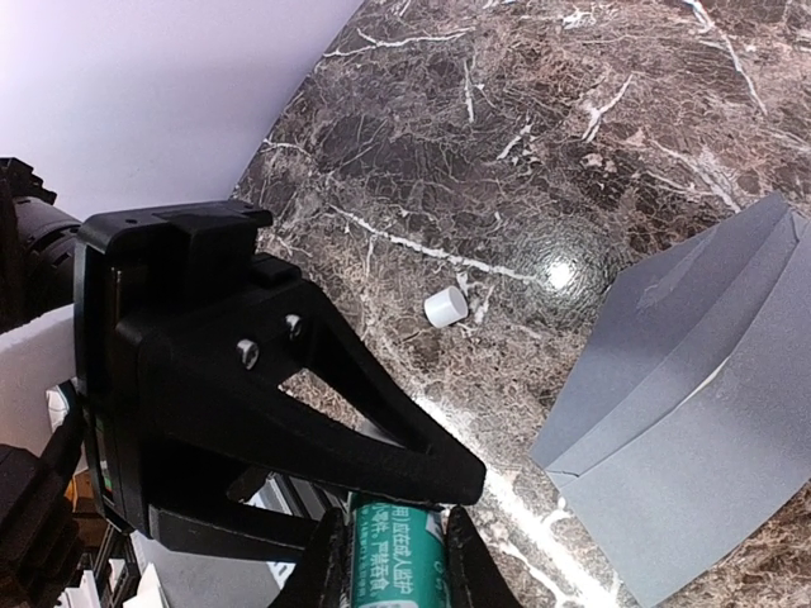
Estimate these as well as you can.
Query: How wide must the gripper open to fit around the small white cap near [446, 307]? Round it. Reply in plain English.
Result: About 3 cm across.
